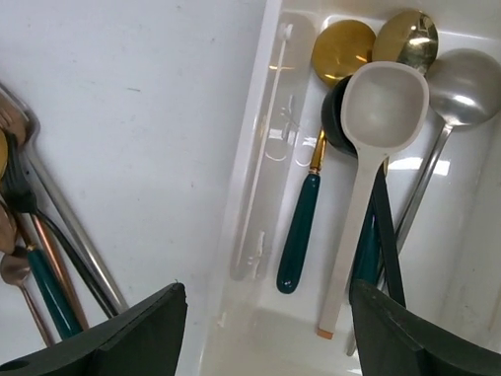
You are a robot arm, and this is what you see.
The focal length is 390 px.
nearest to the jaws — the silver spoon at (467, 81) or the copper spoon at (14, 265)? the silver spoon
